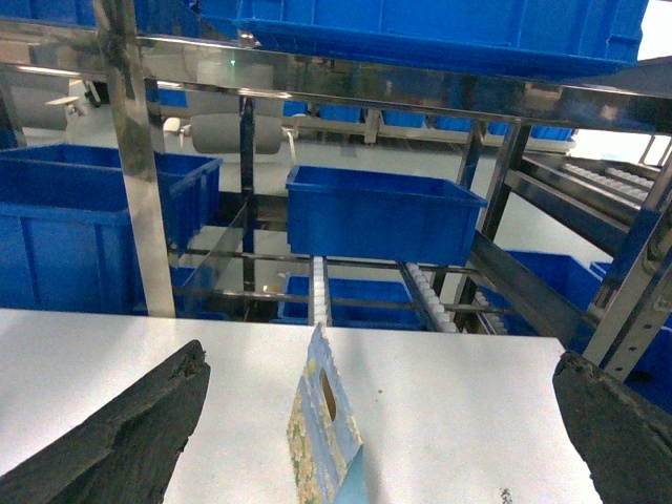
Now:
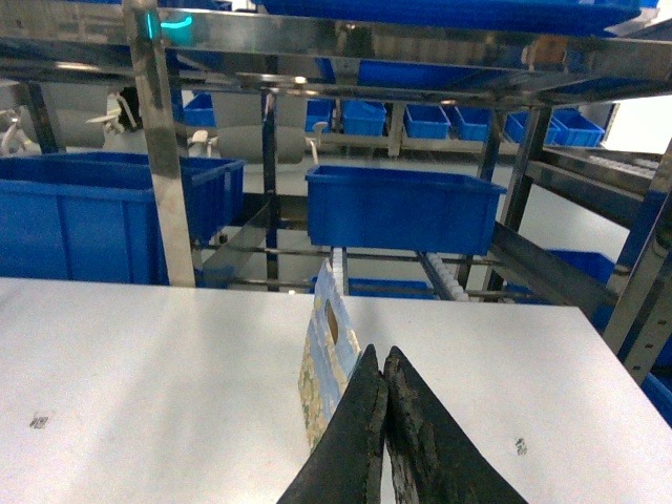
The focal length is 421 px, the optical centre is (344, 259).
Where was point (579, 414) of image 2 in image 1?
[559, 459]
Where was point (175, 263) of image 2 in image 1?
[154, 291]
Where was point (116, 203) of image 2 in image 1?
[87, 225]
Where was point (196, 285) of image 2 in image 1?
[176, 313]
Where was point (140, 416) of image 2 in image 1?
hidden
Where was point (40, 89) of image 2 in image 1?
out of view
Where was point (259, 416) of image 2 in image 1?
[248, 471]
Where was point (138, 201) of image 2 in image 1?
[112, 224]
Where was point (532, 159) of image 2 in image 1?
[512, 168]
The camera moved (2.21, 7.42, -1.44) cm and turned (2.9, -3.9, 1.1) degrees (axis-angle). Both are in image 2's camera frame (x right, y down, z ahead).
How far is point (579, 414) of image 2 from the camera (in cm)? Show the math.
Match in image 1: (559, 459)
Lens distortion: small
Without the rotation = (559, 459) rotated by (-2.9, 3.9, -1.1) degrees = (607, 490)
Parallax in y = 490 - 414 = 76 px
Pixels from centre = 490 - 259 = 231 px
Depth = (focal length × move down - pixels from centre × move ahead) / parallax = (421 × 7.42 - 231 × (-1.44)) / 76 = (3123.82 - (-332.64)) / 76 = 3456.46 / 76 = 45.5 cm
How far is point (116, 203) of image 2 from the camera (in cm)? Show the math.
Match in image 1: (87, 225)
Lens distortion: small
Without the rotation = (87, 225) rotated by (-2.9, 3.9, -1.1) degrees = (125, 252)
Parallax in y = 252 - 203 = 49 px
Pixels from centre = 252 - 259 = -7 px
Depth = (focal length × move down - pixels from centre × move ahead) / parallax = (421 × 7.42 - (-7) × (-1.44)) / 49 = (3123.82 - 10.08) / 49 = 3113.74 / 49 = 63.5 cm
